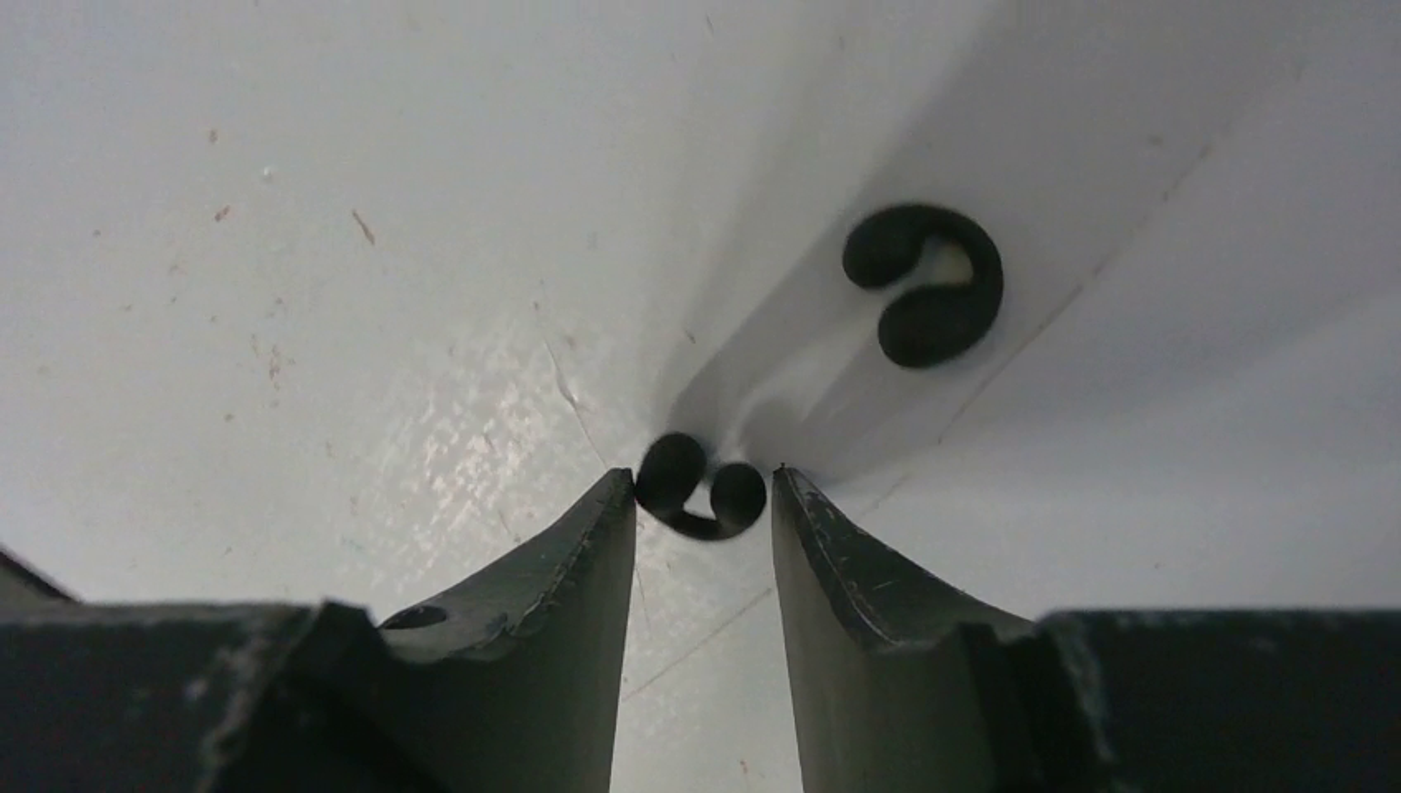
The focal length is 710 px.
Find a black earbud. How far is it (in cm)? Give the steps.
Position in the image: (935, 321)
Opposite edges: (896, 207), (963, 350)
Size in the image = √((963 − 896)² + (350 − 207)²) = 158 px
Real size ≈ 2.6 cm
Depth = focal length × real size ÷ size in the image = 710 × 2.6 ÷ 158 = 11.7 cm
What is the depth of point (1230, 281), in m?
0.11
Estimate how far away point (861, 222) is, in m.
0.11
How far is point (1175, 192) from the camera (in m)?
0.10
